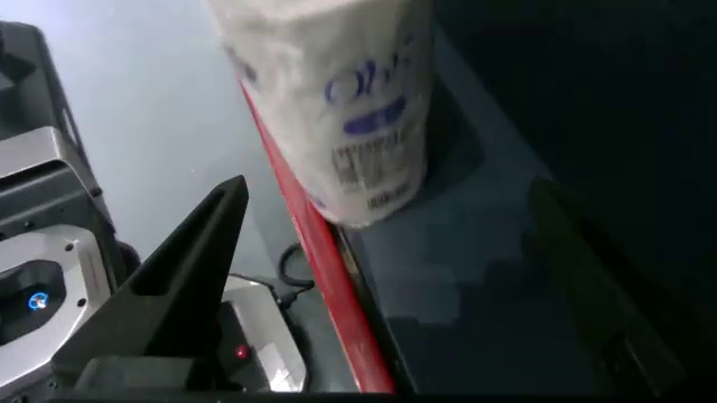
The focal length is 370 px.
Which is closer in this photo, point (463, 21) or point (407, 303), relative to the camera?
point (407, 303)

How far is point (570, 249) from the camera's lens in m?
0.099

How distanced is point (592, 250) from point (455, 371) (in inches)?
5.15

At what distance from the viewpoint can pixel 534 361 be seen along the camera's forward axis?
0.631 feet

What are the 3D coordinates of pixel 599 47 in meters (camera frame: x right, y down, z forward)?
(0.177, -0.113, 0.269)

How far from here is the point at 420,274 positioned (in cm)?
21.5

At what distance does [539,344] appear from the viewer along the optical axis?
0.195 metres

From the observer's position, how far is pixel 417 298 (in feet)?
0.690

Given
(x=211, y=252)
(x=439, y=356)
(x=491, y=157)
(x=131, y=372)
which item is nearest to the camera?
(x=131, y=372)

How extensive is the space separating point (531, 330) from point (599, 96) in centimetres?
16.9

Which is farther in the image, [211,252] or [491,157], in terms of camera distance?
[491,157]

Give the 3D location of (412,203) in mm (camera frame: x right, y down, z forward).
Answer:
(34, 1, 235)

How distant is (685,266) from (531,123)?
12.0 cm

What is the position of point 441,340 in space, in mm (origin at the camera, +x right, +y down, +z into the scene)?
(45, 77, 201)

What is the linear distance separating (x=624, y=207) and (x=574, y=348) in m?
0.092

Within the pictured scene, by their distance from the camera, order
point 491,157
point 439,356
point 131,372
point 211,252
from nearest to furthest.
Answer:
point 131,372 < point 211,252 < point 439,356 < point 491,157

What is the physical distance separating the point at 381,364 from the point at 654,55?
11.20 inches

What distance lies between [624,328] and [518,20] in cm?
27.7

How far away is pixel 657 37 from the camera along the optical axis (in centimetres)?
26.8

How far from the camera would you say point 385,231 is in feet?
0.747

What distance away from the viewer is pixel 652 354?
0.228ft

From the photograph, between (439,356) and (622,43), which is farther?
(622,43)

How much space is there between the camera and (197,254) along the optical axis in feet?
0.297
